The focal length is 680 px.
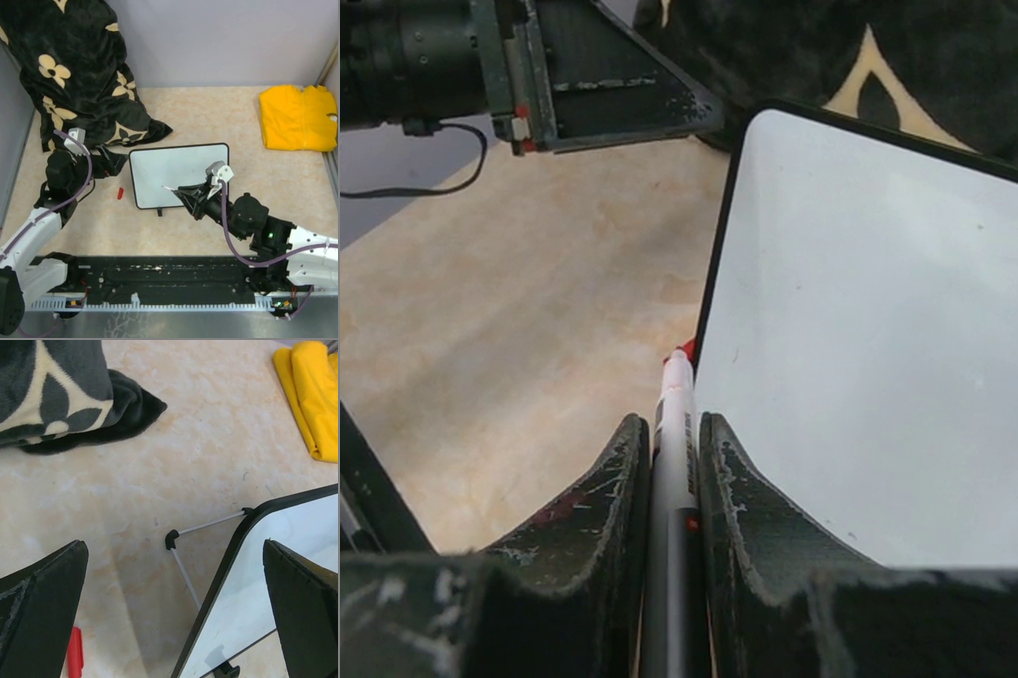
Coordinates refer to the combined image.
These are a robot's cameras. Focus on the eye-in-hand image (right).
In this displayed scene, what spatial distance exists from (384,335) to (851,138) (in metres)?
0.44

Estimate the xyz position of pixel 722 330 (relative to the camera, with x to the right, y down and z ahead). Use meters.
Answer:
(0.023, -0.005, 0.353)

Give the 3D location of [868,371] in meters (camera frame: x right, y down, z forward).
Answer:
(0.084, 0.014, 0.297)

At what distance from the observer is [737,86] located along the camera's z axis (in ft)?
1.66

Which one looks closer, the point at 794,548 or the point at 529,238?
the point at 794,548

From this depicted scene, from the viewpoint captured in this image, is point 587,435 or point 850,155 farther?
point 587,435

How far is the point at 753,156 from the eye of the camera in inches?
12.42

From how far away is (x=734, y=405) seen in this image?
35.7 cm

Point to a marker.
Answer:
[674, 386]

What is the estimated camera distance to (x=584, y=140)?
282mm

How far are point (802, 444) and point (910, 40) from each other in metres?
0.29

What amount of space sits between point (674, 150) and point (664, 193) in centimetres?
6.0

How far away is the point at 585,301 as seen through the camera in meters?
0.54

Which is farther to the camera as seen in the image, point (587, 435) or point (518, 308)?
point (518, 308)

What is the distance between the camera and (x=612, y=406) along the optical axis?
464 millimetres

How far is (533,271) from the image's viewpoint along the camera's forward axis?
575 mm

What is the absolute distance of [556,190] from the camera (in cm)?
63.8

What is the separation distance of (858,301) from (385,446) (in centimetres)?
36.6
